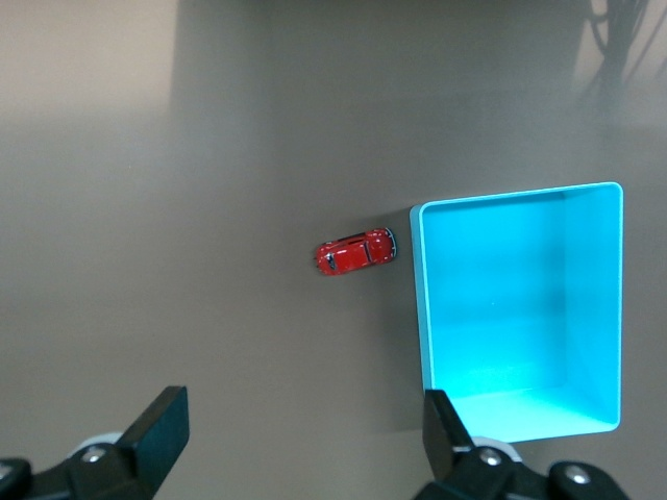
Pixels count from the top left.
Q: Estimate how far the point at [392, 207] lies from the toy near [355, 252] in the physical scene. A rough figure will do.
A: It comes to 8 cm.
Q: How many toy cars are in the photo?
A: There is one toy car.
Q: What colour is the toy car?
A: Red.
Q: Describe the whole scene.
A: A small toy car lies on a plain, smooth surface beside an empty, open container. Two dark gripper fingers reach in from the bottom edge of the photo. Soft light and shadows fall across the surface.
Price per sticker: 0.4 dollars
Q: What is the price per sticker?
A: 0.4 dollars.
Q: Depth to the box near [522, 302], please. A rough figure will do.
A: The camera is 57 cm from the box near [522, 302].
Q: Please report the distance between the lens and the toy near [355, 252]. A rough figure will do.
A: 52 cm from the camera.
Q: Find the distance between the point at [392, 207] and the camera. A rough figure will do.
A: It's 54 cm away.
